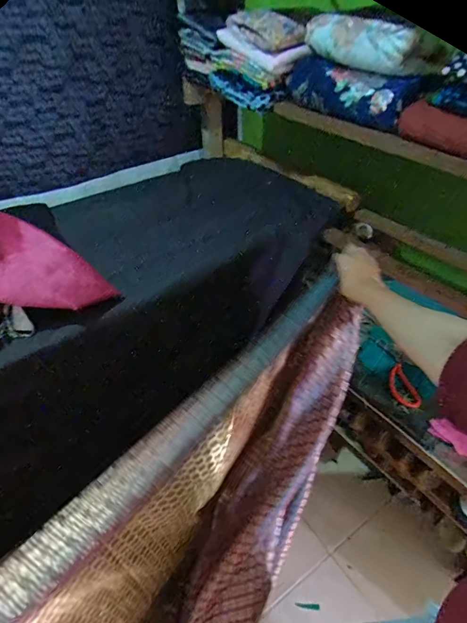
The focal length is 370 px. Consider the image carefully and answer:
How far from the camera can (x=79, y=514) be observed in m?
0.323

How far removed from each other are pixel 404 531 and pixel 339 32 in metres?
1.297

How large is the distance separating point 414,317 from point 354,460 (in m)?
0.957

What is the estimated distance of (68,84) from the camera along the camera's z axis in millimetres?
967

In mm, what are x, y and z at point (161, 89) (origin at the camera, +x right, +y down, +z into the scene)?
(-208, -636, 1073)

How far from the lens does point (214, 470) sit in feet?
2.277

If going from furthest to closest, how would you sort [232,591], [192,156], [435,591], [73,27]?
[192,156] → [435,591] → [73,27] → [232,591]

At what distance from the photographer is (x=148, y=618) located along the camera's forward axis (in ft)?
2.878

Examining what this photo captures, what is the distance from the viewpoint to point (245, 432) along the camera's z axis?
697 millimetres

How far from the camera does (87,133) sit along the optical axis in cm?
105.6

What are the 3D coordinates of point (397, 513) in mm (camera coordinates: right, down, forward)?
(499, 613, 1137)

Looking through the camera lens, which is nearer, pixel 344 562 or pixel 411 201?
pixel 411 201

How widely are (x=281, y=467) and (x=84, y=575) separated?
40.2 centimetres

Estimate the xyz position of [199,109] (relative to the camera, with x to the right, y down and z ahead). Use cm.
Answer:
(-10.3, -61.4, 113.9)

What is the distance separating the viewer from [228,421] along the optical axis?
64.1cm

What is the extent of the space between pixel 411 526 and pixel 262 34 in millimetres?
1343

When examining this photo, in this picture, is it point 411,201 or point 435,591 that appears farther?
point 435,591

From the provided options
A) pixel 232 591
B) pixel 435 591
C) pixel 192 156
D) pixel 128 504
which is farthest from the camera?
pixel 192 156

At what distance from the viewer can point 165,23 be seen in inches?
38.70

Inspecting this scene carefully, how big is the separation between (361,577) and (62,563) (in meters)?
1.093

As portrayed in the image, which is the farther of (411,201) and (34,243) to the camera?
(411,201)

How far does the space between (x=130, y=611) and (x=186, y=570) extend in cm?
15.7

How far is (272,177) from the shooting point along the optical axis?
101.7cm
